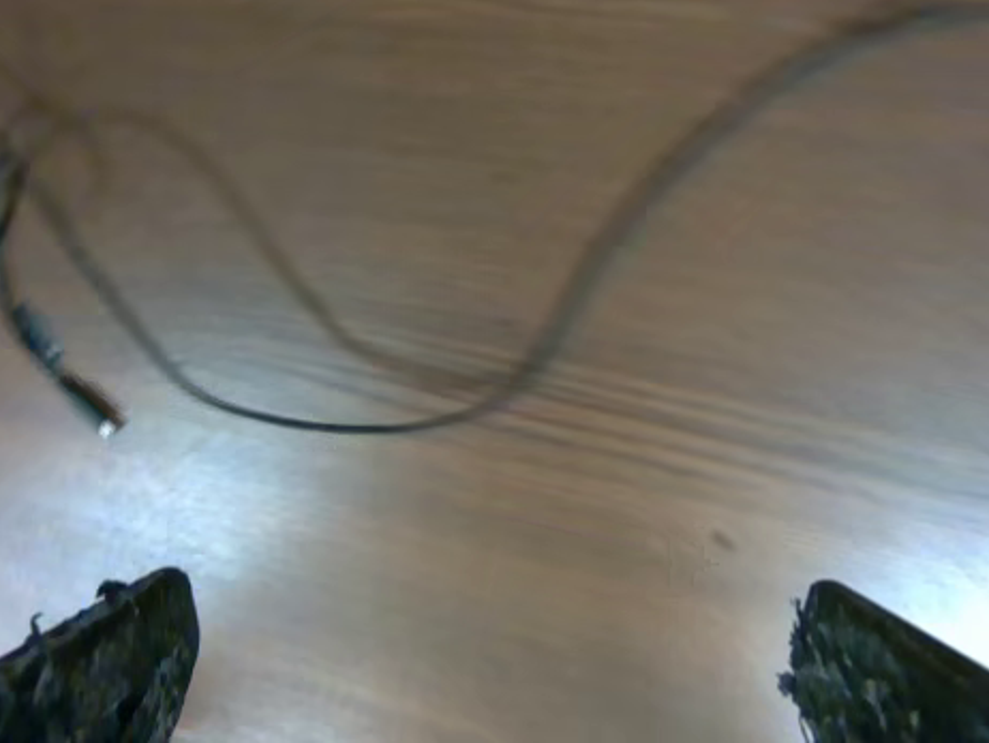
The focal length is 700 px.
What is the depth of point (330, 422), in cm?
33.0
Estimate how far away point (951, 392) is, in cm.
24.7
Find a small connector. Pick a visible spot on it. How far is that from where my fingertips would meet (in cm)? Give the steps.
Where the fingertips would meet: pixel (501, 611), depth ~ 9.5 cm
Small connector: pixel (97, 407), depth ~ 37.4 cm
Ahead = object depth - fingertip depth = 37.4 - 9.5 = 27.9 cm
Right of the fingertips ~ -21.9 cm
Down from the fingertips ~ -0.7 cm
Total distance = sqrt(ahead**2 + right**2 + down**2) = sqrt(27.9**2 + (-21.9)**2 + (-0.7)**2) = 35.5 cm
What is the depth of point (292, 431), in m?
0.34
